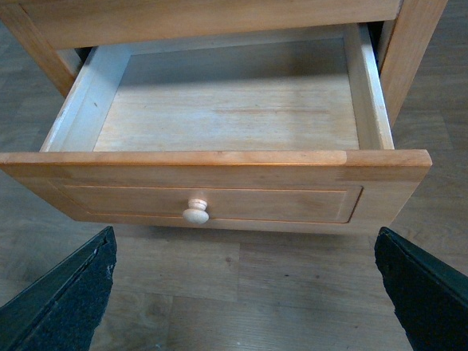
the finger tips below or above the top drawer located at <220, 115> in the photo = below
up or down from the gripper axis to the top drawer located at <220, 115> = down
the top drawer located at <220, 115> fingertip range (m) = 0.323
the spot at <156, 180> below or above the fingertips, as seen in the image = above
